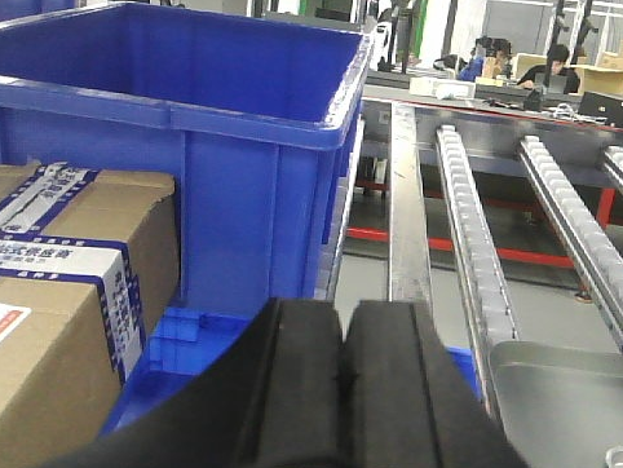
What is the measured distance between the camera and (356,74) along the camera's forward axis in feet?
1.975

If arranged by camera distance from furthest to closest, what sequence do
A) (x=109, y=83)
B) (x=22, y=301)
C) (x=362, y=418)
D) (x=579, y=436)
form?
(x=109, y=83) → (x=579, y=436) → (x=22, y=301) → (x=362, y=418)

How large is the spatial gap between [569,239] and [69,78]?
2.029ft

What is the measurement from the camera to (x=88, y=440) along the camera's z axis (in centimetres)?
36.0

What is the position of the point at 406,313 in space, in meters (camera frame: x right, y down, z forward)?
(0.017, 0.014, 0.113)

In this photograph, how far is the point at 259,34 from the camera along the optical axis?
855 mm

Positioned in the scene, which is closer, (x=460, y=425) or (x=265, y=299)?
(x=460, y=425)

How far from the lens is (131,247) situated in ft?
1.266

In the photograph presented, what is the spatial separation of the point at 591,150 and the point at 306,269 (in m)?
0.758

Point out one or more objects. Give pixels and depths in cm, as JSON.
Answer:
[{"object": "blue box", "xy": [263, 202], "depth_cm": 45.5}, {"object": "carton", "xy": [31, 312], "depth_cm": 31.8}]

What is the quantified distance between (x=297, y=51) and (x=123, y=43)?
0.772 feet

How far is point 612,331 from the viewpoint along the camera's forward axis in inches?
24.49

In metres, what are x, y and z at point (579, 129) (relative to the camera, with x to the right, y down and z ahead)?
(0.447, -0.174, 1.049)

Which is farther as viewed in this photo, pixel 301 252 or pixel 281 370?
pixel 301 252

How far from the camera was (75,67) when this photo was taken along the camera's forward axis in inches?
28.96

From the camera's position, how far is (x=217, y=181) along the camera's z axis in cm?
45.1

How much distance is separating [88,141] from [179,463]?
16.27 inches

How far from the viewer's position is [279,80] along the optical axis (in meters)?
0.872
